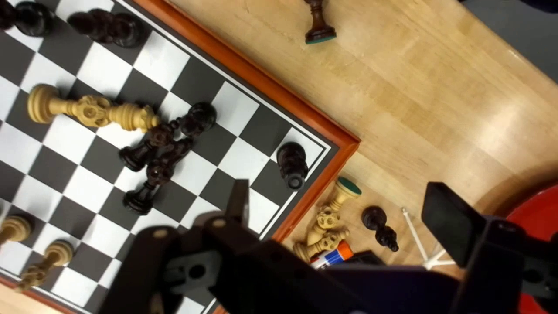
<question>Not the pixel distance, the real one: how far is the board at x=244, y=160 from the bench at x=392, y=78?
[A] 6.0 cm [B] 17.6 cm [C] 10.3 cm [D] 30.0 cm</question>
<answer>B</answer>
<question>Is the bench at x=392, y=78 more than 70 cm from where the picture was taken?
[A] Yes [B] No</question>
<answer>B</answer>
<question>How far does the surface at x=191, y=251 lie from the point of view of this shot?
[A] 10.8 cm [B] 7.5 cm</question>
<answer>A</answer>
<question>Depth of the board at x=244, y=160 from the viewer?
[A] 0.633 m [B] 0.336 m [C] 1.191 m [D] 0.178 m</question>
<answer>B</answer>
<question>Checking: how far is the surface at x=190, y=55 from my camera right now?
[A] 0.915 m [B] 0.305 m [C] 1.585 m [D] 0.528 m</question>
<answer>B</answer>
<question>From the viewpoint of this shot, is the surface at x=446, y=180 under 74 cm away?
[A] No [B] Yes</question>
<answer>B</answer>
